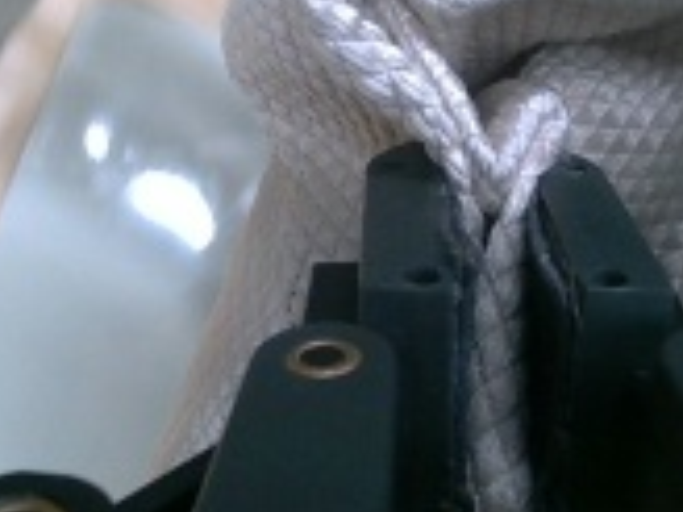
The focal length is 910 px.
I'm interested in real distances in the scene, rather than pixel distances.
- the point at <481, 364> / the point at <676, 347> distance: 2 cm
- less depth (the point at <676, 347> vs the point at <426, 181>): the point at <676, 347>
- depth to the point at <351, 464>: 6 cm
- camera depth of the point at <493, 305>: 9 cm
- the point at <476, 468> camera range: 9 cm
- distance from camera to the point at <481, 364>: 9 cm
